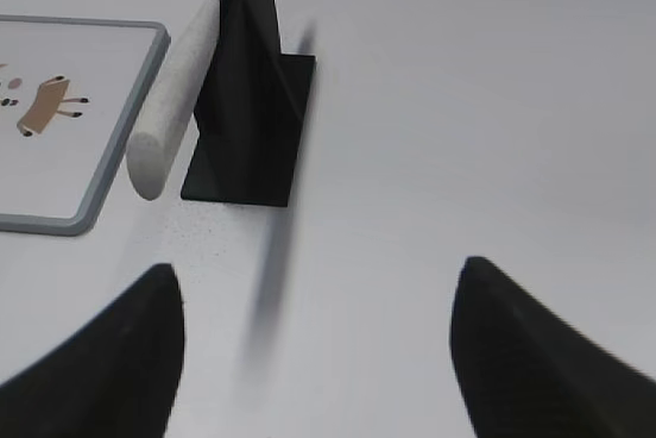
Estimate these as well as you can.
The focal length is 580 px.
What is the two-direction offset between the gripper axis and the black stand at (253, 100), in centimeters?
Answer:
left: 4.0 cm / down: 4.0 cm
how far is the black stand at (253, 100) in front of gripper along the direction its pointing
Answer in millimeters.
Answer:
293 mm
